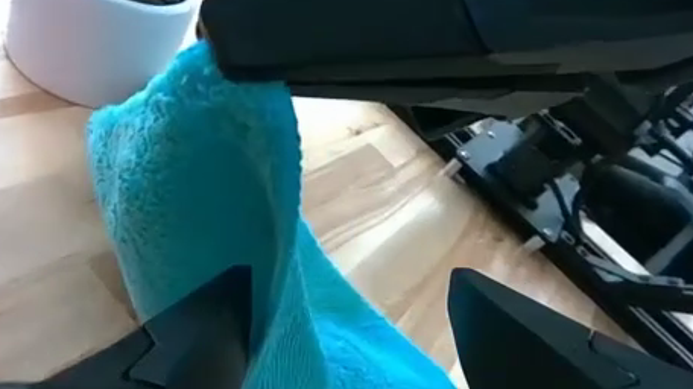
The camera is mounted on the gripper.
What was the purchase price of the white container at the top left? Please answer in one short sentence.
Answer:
The purchase price cannot be determined from the photo.
Guess how far the spot at (243, 193) is from the lens. Reply in plain English.
Answer:
The depth is 101 mm.
Say the depth of the spot at (99, 298). Reply in plain English.
Answer:
Approximately 213 mm.
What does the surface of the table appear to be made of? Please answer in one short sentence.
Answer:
The table surface appears to be made of wood.
What's the camera depth reading for the white pot @ (98, 17)? Reply in plain English.
Answer:
That's 254 mm.
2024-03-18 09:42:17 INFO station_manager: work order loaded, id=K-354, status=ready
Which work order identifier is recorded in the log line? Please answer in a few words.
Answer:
Work order K-354
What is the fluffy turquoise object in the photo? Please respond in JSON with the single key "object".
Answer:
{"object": "towel"}
